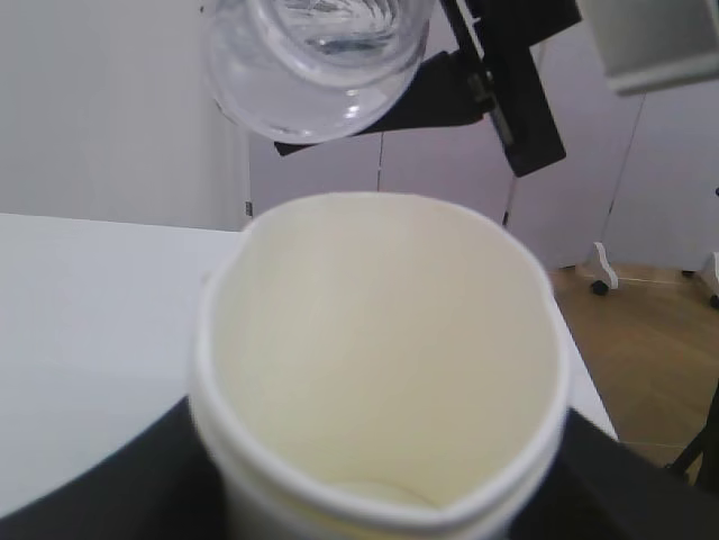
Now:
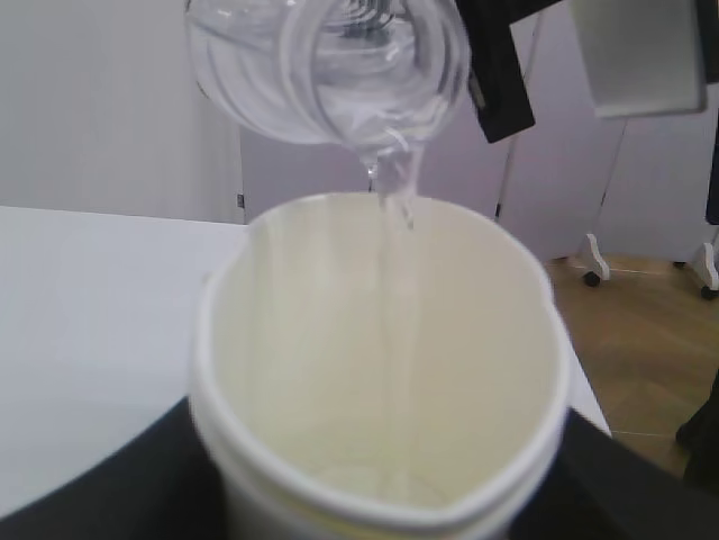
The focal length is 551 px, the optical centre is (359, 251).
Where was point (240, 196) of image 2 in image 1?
[248, 204]
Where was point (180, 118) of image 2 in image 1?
[188, 127]
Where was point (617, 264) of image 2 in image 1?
[625, 273]
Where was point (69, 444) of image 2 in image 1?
[74, 449]
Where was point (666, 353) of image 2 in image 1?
[675, 363]
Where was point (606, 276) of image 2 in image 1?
[614, 285]
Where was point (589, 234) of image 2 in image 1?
[597, 243]
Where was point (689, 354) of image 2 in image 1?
[698, 364]
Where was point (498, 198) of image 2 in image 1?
[506, 207]
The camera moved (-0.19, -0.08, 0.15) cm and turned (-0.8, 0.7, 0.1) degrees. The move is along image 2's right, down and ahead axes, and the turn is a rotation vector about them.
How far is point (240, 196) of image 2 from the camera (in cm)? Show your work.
Same point in image 1: (248, 204)
Lens distortion: small
Corrected for the turn = (248, 204) rotated by (0.8, -0.7, -0.1) degrees = (241, 196)
Disparity in x = 241 − 240 = 1 px, too small to triangulate
Estimated depth ≈ 157.1 cm
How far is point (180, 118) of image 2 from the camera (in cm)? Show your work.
Same point in image 1: (188, 127)
Lens distortion: small
Corrected for the turn = (188, 127) rotated by (0.8, -0.7, -0.1) degrees = (180, 119)
Disparity in y = 119 − 118 = 1 px, too small to triangulate
Estimated depth ≈ 111.7 cm
